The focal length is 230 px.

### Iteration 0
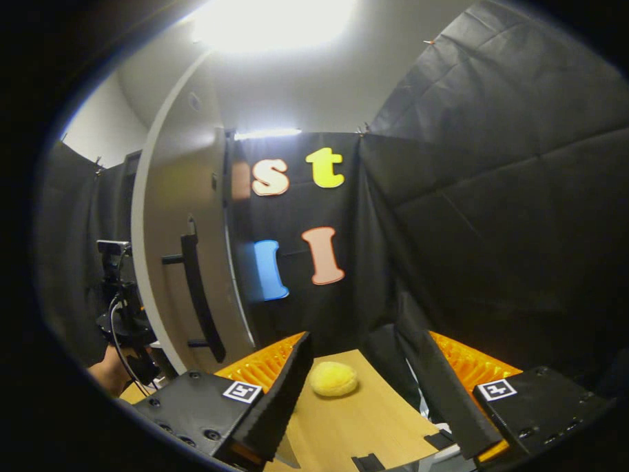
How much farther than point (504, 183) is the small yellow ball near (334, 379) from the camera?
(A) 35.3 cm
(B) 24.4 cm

B

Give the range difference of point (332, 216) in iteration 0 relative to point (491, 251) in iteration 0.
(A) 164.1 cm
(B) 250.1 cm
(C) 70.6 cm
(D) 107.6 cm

C

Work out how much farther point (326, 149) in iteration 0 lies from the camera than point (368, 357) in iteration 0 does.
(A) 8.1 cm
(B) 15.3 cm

B


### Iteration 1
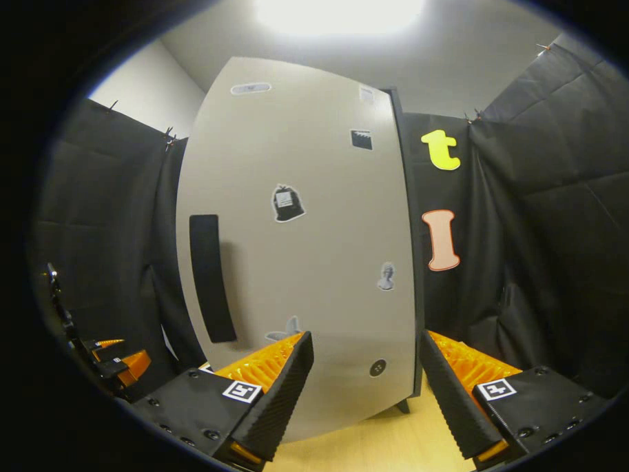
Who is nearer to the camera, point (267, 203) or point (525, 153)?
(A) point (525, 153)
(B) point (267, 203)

B

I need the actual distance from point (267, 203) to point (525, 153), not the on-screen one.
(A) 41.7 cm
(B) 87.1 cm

B

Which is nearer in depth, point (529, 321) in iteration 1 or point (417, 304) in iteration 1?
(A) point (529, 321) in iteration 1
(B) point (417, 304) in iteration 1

B

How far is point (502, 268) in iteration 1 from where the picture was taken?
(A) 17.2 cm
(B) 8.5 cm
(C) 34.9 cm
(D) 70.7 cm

D

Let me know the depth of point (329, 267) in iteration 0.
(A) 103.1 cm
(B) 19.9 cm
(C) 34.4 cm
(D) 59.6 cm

A

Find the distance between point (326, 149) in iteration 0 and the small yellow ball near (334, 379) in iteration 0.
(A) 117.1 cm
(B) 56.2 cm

A

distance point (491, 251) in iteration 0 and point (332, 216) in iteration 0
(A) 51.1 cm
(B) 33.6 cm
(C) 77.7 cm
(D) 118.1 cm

C

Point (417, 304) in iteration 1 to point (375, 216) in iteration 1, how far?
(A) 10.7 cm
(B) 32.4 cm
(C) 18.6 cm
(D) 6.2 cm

C

